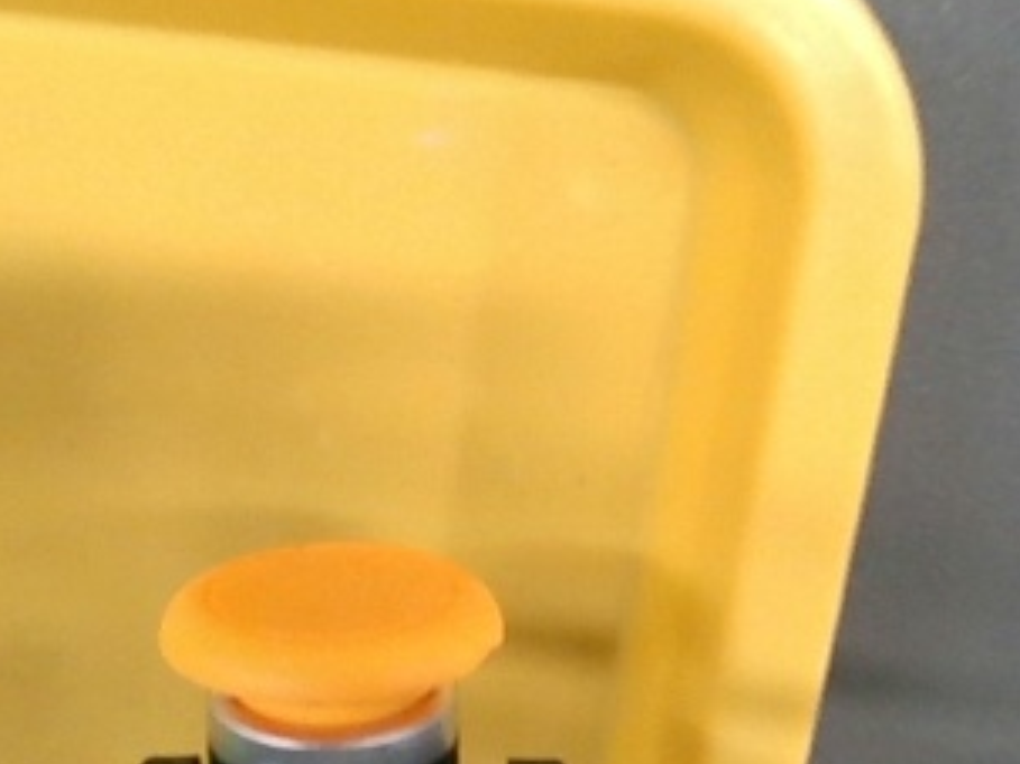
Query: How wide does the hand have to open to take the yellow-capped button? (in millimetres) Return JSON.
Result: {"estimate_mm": 36}
